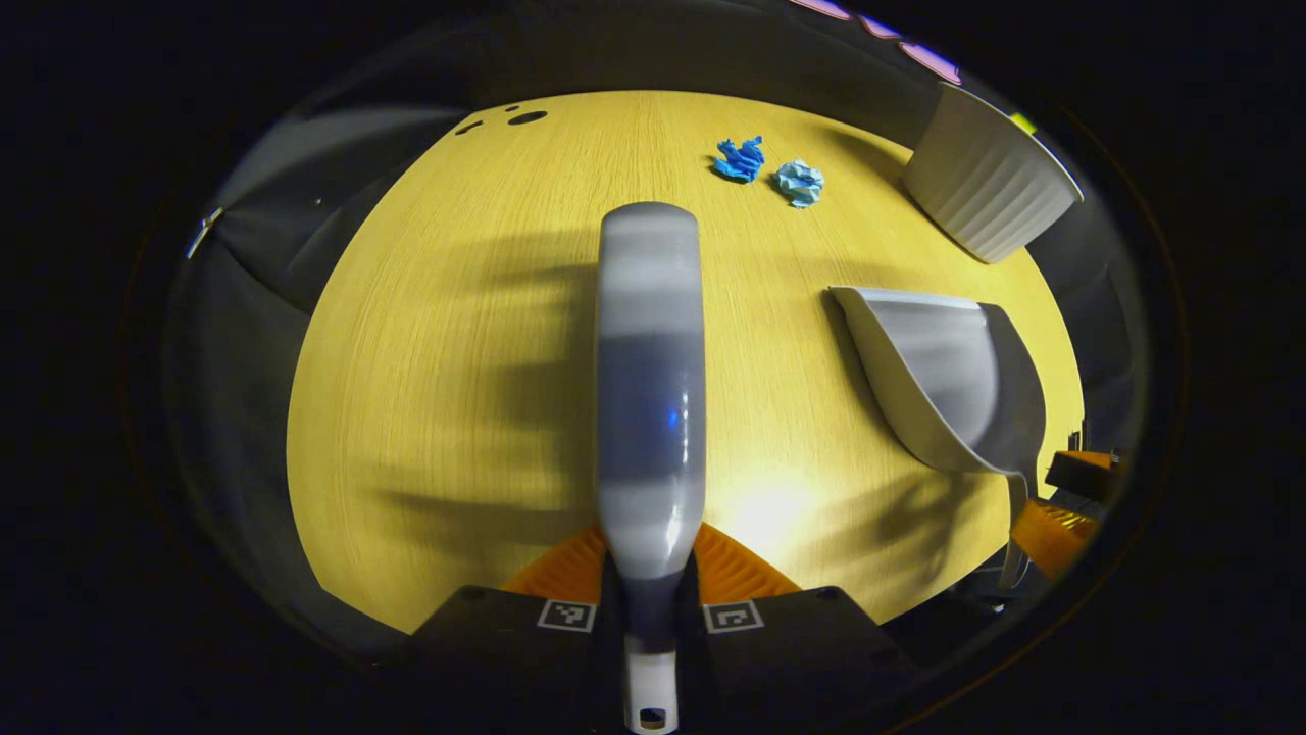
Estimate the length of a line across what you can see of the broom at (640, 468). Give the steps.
True size ≈ 3.5 cm
Edge pixels: (598, 468), (704, 468)
Apparent size = 704 - 598 = 106 px
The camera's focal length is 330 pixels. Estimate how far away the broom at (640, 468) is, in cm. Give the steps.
Depth = focal length * true size / apparent size = 330 * 3.5 / 106 = 10.9 cm
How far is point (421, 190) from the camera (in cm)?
22.5
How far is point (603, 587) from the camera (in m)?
0.082
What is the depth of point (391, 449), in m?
0.146
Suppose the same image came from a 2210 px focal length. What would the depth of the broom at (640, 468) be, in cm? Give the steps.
Depth = focal length * true size / apparent size = 2210 * 3.5 / 106 = 73.0 cm
